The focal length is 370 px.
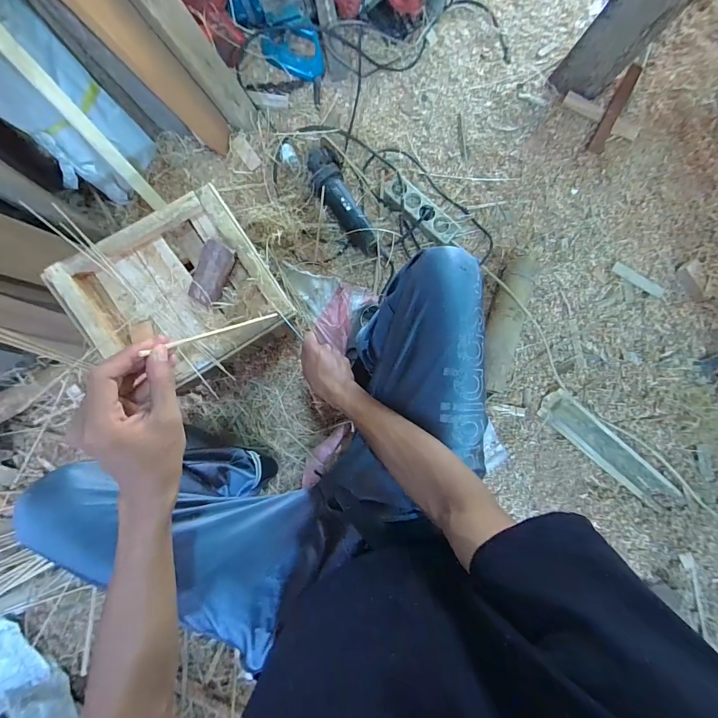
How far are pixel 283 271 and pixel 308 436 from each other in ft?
1.291

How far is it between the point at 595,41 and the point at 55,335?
1.289 m

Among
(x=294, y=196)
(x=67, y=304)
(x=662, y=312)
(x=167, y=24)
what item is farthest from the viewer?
(x=662, y=312)

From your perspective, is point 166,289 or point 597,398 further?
point 597,398

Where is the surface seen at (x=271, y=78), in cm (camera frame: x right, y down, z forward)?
(-20.9, -66.6, 87.4)

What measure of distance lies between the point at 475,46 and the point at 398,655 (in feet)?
4.245

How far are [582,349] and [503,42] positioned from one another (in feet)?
2.734

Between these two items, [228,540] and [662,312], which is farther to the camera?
[662,312]

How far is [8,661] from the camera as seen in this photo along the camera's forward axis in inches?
32.16

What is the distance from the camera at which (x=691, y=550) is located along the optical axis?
926 mm

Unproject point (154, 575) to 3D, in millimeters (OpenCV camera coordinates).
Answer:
(-172, 182, 309)

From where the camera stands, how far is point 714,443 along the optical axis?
0.924 meters

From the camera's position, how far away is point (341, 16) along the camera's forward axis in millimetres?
837

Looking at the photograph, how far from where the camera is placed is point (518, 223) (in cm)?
93.2

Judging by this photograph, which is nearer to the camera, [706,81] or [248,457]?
[248,457]

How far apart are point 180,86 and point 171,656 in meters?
0.927

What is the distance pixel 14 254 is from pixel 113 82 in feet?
1.268

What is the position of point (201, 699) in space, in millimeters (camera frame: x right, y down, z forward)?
(-357, 773, 834)

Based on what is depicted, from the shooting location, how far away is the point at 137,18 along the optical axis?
0.624 m

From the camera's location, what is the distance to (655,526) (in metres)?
0.902

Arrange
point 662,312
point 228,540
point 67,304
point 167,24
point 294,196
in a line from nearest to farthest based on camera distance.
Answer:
1. point 228,540
2. point 67,304
3. point 167,24
4. point 294,196
5. point 662,312

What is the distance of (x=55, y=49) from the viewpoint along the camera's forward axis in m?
0.635

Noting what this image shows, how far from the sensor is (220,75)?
766 mm
